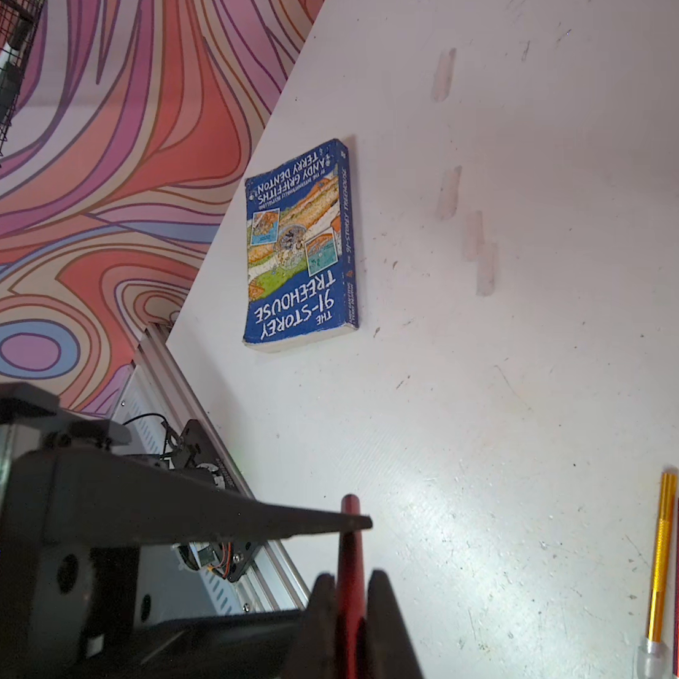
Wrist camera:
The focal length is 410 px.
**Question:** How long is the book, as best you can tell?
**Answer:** Around 20 centimeters

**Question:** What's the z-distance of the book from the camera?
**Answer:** Around 45 centimeters

